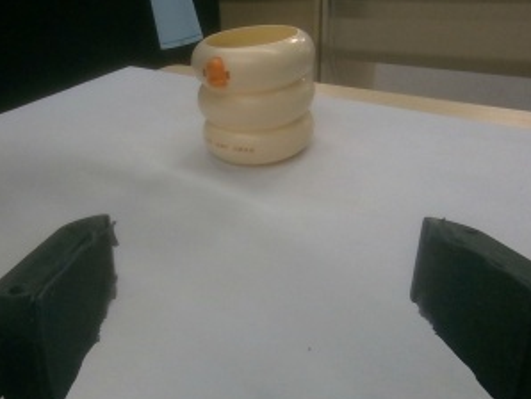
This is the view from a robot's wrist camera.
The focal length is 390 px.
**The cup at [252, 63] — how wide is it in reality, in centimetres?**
9.5 centimetres

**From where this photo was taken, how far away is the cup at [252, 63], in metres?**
0.288 metres

